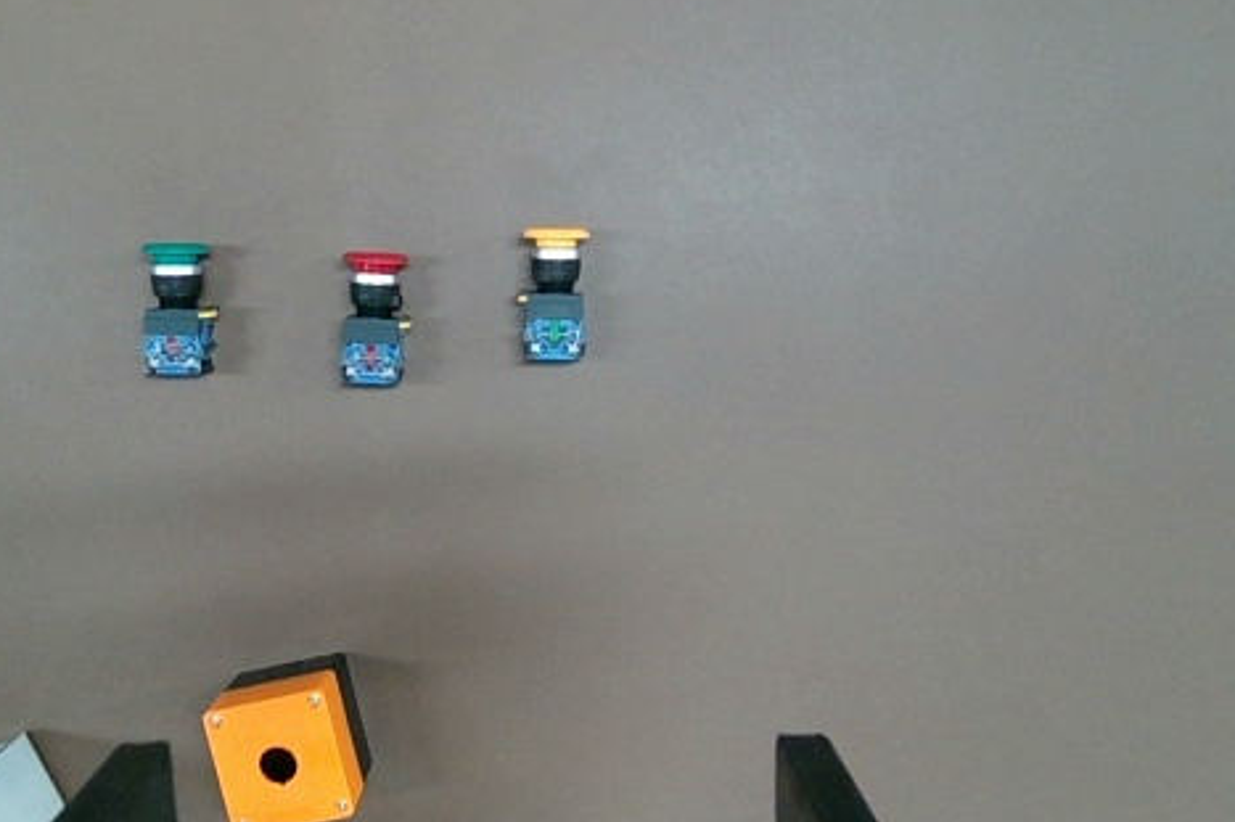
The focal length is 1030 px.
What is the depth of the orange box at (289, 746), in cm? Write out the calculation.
Physical span ~ 8.5 cm
Edges: (216, 765), (362, 729)
Apparent span = sqrt((362 - 216)**2 + (765 - 729)**2) = 150 px
Distance = focal length * physical span / apparent span = 1030 * 8.5 / 150 = 58.4 cm
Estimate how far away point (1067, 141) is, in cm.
60.5
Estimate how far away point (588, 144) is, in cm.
60.9
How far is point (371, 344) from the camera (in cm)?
59.4
